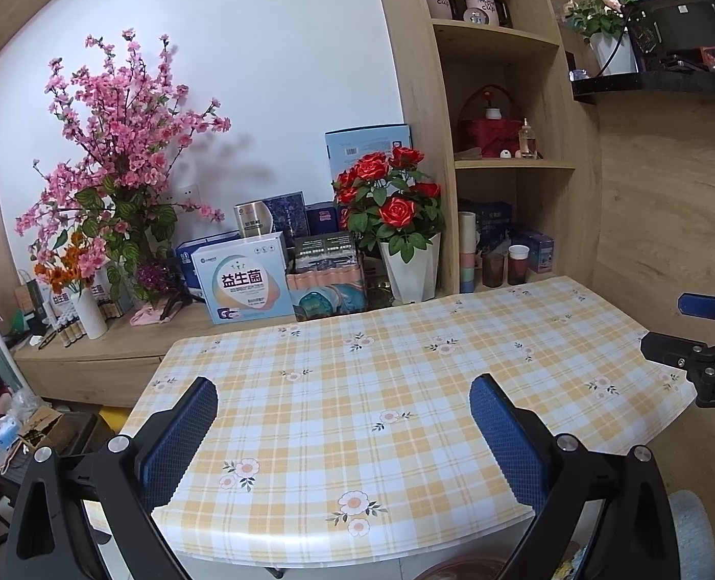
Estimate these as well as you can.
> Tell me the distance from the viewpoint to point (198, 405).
around 9.4 cm
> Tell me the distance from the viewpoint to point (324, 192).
around 105.0 cm
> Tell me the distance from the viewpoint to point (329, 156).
around 92.8 cm
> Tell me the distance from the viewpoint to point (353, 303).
around 82.3 cm
